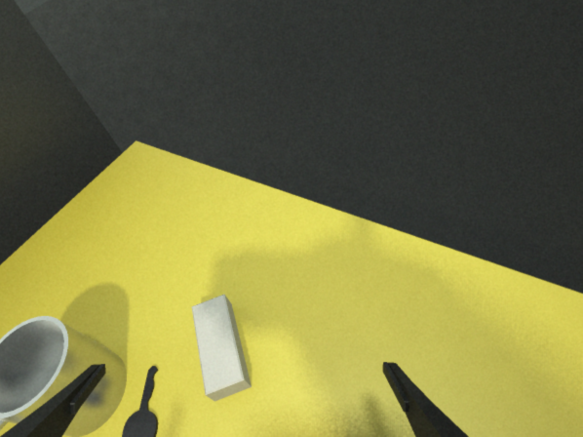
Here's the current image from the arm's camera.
left or right from the jaws to point column 58, row 252 = left
left or right from the jaws to the block = left
left or right from the jaws to the key = left
left or right from the jaws to the mug = left
left or right from the jaws to point column 277, row 368 = right
Up/down to aim the gripper at the key (camera frame) = down
fingertips to point column 269, row 218 = right 1.0 cm, then up 1.4 cm, then forward 24.2 cm
